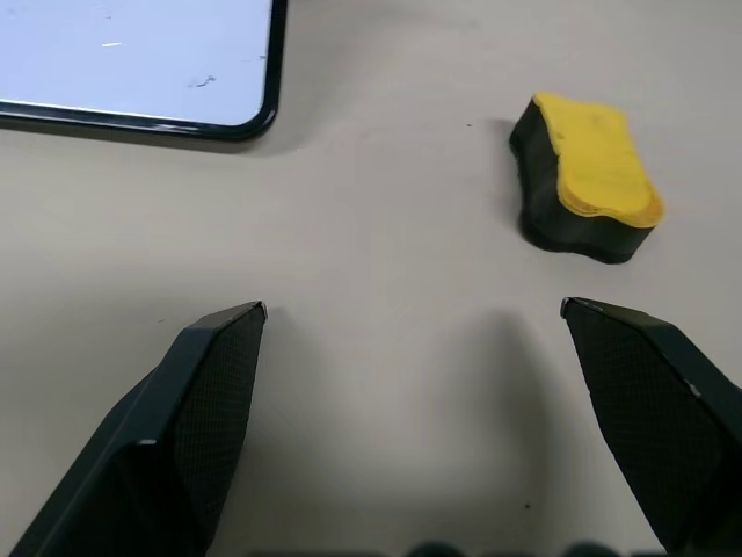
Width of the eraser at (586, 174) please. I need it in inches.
I'd put it at 1.7 in.
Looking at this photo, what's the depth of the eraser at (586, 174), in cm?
I'd say 13.0 cm.
